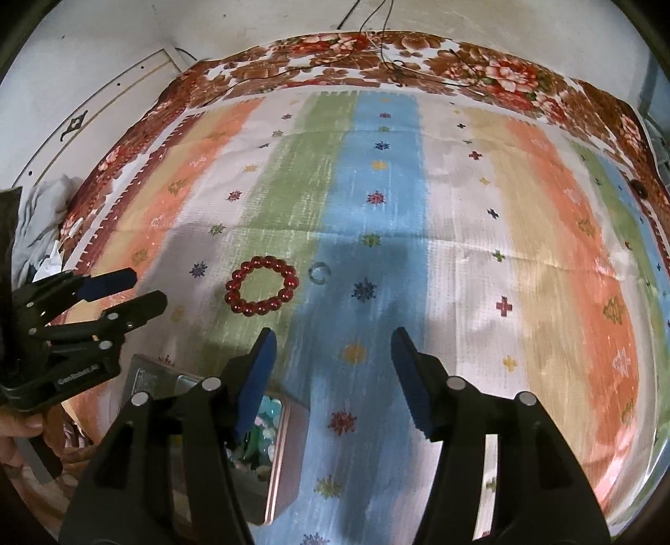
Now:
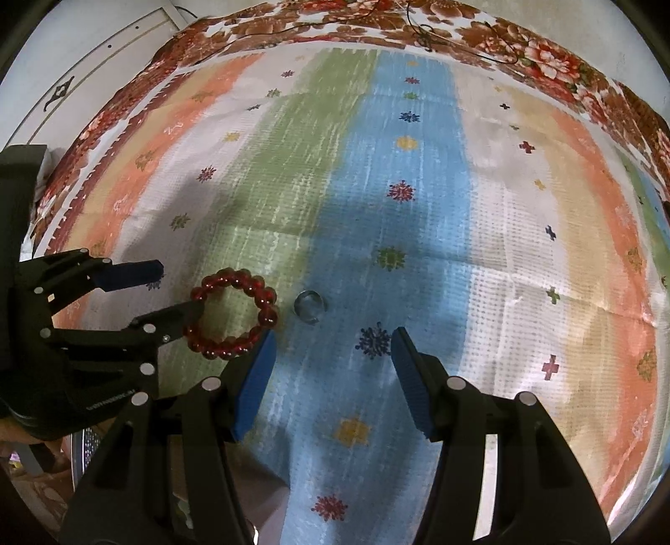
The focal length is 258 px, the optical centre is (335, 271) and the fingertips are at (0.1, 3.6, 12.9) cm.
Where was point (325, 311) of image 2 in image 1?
[329, 275]
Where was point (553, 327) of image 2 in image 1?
[501, 277]
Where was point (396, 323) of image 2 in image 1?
[376, 278]
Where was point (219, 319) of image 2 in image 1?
[255, 289]
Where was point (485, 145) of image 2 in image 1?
[440, 158]
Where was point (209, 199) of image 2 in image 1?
[238, 213]
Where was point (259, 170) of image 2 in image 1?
[275, 191]
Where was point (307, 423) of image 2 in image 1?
[321, 351]
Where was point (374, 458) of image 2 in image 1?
[372, 373]
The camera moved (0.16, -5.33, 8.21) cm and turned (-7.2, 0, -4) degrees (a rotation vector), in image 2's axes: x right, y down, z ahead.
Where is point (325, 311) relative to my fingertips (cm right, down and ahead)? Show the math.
Match in image 1: (329, 275)
Lens distortion: small
Without the rotation = (329, 275) rotated by (7.2, 0, 4) degrees = (330, 242)
Shift in y = 242 − 311 = -69 px
Pixels from centre = 242 − 271 = -29 px
Depth = (focal length × move down − pixels from centre × move ahead) ÷ shift = (258 × (-5.33) − (-29) × 8.21) ÷ (-69) = (-1375.14 − (-238.09)) ÷ (-69) = -1137.05 ÷ (-69) = 16.5 cm
Right of the camera = (x − centre x) × depth ÷ focal length = (325 − 335) × 16.5 ÷ 258 = -0.6 cm
Down from the camera = (y − centre y) × depth ÷ focal length = (311 − 271) × 16.5 ÷ 258 = 2.6 cm
Offset = (right, down, depth) − fingertips = (-0.6, 2.6, 16.5) − (0.1, 3.6, 12.9) = (-0.7, -1.0, 3.6) cm
Would the fingertips close on that exact spot? no
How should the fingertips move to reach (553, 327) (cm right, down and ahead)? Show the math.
Match in image 1: (501, 277)
Lens distortion: too large to triangulate
Estimated depth ≈ 14.2 cm
Right of the camera ≈ 16.9 cm
Down from the camera ≈ 4.4 cm
Offset = (right, down, depth) − fingertips = (16.9, 4.4, 14.2) − (0.1, 3.6, 12.9) = (16.8, 0.8, 1.3) cm
Would the fingertips close on that exact spot? no
